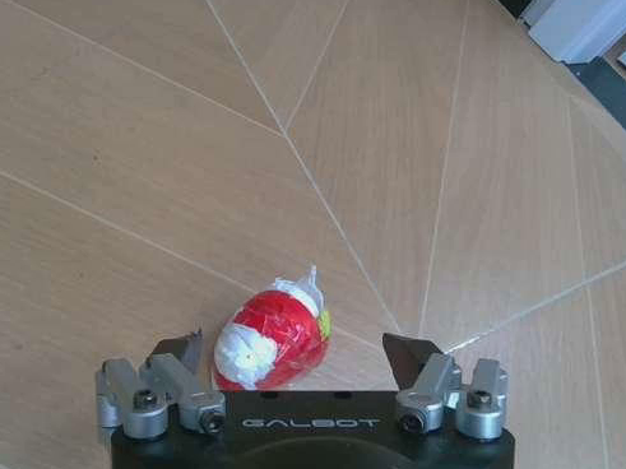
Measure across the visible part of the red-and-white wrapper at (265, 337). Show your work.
True size ≈ 6.6 cm
Opposite edges: (213, 355), (330, 316)
Apparent size = √((330 − 213)² + (355 − 316)²) = 123 px
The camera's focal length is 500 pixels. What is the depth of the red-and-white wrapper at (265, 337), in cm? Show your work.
Depth = focal length × true size / apparent size = 500 × 6.6 / 123 = 26.8 cm
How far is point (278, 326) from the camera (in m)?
0.255
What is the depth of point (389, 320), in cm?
34.3
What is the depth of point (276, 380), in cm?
25.6
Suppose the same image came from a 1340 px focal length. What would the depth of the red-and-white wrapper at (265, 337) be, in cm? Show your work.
Depth = focal length × true size / apparent size = 1340 × 6.6 / 123 = 71.9 cm
